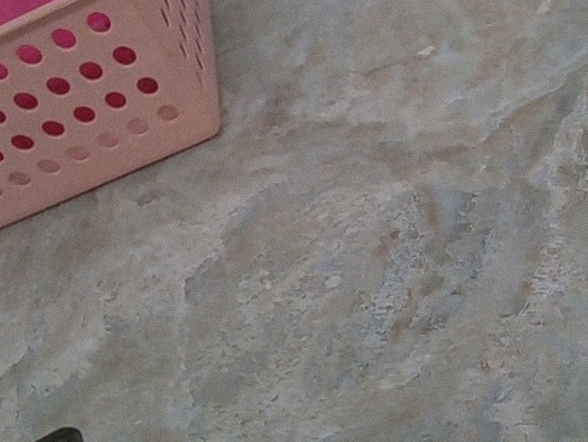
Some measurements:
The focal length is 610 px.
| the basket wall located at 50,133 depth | 27.1cm |
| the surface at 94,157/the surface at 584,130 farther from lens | the surface at 94,157 |
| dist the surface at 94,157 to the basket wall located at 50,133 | 2.1cm |
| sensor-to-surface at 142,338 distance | 22.4cm |
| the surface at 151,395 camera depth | 20.6cm |
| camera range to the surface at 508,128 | 21.7cm |
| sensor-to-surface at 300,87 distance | 28.6cm |
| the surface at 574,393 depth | 14.9cm |
